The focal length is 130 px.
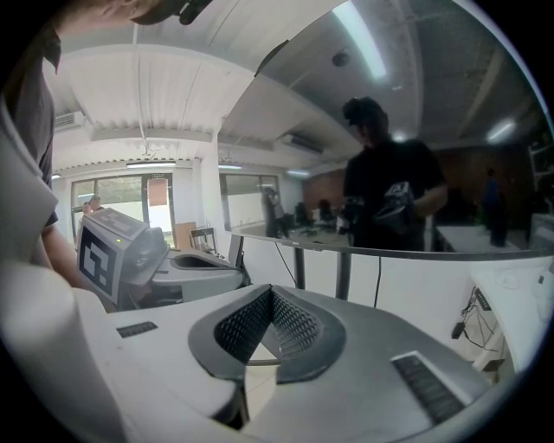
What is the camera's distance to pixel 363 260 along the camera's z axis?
25.44 inches

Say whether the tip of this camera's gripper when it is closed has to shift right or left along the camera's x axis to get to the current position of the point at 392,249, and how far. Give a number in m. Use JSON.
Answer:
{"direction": "right", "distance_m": 0.205}

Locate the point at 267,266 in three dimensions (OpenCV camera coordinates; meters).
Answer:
(-0.082, 0.507, 1.397)

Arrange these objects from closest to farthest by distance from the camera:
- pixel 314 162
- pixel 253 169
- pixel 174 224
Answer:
1. pixel 314 162
2. pixel 253 169
3. pixel 174 224

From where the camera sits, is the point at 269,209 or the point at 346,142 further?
the point at 269,209

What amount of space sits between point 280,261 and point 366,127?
1185mm

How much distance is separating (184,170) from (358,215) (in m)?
4.463

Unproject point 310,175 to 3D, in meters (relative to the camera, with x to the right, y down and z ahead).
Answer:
(0.083, -0.105, 0.291)

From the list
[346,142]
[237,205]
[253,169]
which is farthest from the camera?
[237,205]

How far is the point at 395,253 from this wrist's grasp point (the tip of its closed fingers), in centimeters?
21.8

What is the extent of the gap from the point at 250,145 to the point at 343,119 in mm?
370

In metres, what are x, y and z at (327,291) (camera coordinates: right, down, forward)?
(0.385, 0.516, 0.845)

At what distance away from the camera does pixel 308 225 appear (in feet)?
1.022

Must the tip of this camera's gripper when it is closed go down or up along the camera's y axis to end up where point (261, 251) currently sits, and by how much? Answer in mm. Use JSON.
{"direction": "down", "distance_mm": 298}

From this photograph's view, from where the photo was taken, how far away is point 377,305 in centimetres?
56.9

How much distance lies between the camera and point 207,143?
101.07 inches

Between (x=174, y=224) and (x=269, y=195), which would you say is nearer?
(x=269, y=195)

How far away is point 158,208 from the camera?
304.1 centimetres

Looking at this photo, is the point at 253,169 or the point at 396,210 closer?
the point at 396,210

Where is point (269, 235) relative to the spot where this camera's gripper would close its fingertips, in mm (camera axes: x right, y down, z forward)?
(-10, 0, 334)

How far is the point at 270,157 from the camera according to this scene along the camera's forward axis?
393mm

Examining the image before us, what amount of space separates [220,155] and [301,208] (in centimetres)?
72.3

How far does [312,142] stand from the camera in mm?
273

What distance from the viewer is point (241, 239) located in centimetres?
110.8

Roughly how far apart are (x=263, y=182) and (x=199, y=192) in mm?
3708

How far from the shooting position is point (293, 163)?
32.4 cm
